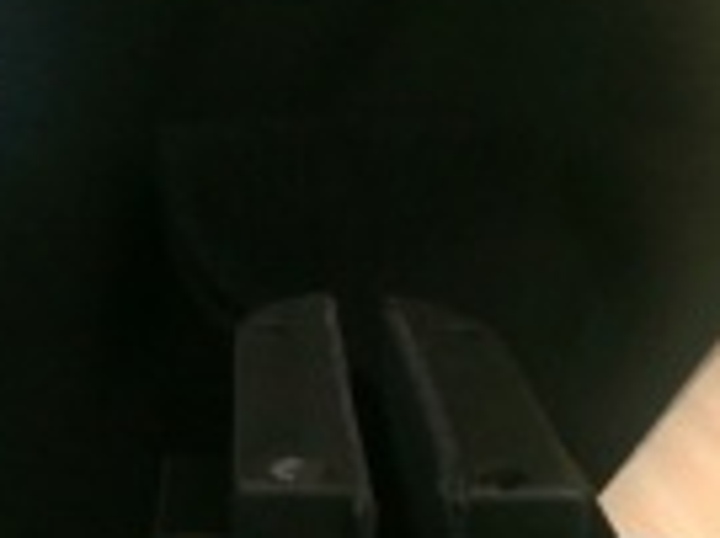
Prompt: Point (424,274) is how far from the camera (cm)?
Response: 16 centimeters

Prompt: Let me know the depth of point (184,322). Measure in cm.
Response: 15 centimeters

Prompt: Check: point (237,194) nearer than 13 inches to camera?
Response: Yes

